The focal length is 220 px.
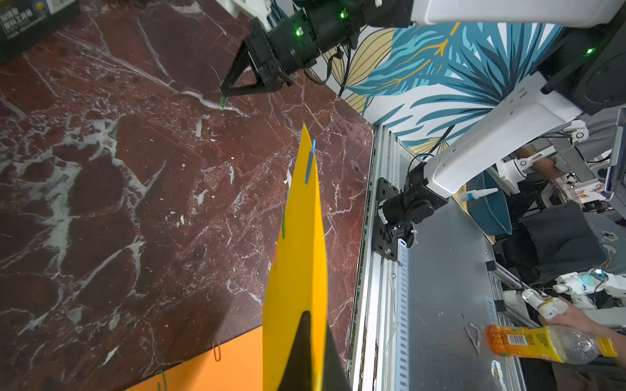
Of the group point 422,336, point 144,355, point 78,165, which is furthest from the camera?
point 422,336

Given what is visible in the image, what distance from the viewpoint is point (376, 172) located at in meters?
0.588

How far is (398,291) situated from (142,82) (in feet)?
1.903

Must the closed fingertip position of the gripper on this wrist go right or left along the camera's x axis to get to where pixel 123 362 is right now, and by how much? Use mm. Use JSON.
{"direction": "left", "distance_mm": 189}

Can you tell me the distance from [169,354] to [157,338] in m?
0.021

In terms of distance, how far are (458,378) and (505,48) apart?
2.258 ft

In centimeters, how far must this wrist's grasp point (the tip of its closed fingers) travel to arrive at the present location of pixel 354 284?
34.4

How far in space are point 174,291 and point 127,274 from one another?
0.170ft

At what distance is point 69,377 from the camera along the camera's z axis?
7.76 inches

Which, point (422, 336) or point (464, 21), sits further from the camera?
point (422, 336)

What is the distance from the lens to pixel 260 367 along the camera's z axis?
280mm

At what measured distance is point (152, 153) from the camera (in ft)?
1.001

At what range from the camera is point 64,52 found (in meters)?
0.292

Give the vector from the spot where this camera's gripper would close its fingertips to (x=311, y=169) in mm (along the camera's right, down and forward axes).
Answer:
(-1, -63, 19)

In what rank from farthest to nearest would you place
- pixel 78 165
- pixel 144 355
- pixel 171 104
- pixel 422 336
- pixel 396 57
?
pixel 396 57 > pixel 422 336 > pixel 171 104 > pixel 78 165 > pixel 144 355

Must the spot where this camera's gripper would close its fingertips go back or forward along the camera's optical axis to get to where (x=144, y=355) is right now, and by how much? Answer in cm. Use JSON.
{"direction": "forward", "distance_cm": 13.3}

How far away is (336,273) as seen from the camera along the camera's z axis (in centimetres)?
39.9

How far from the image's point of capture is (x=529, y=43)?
481 mm

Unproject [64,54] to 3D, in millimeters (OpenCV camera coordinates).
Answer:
(-330, -175, 291)

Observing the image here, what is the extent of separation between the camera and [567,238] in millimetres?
1757

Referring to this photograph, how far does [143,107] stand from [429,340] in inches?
25.77

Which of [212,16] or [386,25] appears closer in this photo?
[386,25]

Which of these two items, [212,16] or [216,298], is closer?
[216,298]

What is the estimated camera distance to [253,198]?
36.4cm

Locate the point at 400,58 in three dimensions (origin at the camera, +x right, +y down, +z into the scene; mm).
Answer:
(225, -327, 561)

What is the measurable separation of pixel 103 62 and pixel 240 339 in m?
0.410

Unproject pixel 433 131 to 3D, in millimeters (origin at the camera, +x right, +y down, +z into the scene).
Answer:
(382, -186, 690)
